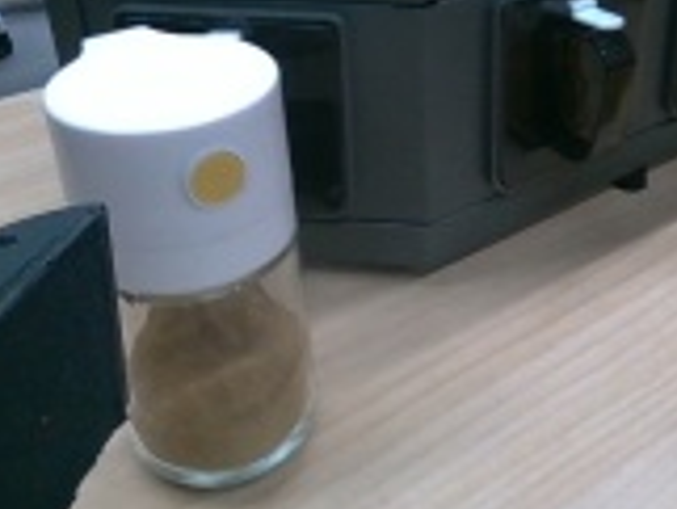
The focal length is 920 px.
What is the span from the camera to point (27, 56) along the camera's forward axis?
2.256 m

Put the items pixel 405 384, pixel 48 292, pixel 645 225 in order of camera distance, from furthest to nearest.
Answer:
1. pixel 645 225
2. pixel 405 384
3. pixel 48 292

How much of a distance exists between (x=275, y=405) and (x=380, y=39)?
0.427 ft

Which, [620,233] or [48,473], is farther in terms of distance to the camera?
[620,233]

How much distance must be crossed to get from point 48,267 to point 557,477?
0.236 metres

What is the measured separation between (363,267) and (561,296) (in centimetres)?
8.5

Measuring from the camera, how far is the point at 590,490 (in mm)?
285

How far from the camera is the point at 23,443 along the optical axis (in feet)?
0.271

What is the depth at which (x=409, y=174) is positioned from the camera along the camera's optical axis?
349mm

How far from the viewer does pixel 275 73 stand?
244 millimetres

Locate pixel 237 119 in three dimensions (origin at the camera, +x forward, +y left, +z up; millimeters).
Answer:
(230, 25, 34)

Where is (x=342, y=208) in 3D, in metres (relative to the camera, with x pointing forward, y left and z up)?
(0.362, -0.002, 0.019)

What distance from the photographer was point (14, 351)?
0.081m

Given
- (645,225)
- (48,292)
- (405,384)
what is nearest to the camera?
(48,292)

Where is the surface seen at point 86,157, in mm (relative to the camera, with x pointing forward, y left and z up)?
(232, 61, 24)

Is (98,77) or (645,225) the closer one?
(98,77)

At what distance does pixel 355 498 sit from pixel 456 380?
0.063m

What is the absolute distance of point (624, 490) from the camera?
0.283m

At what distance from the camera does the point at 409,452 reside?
0.999 ft

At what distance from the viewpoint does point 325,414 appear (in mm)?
323

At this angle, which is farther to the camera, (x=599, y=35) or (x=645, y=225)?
(x=645, y=225)

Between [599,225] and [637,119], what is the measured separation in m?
0.052

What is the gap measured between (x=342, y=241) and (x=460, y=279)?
0.171 feet
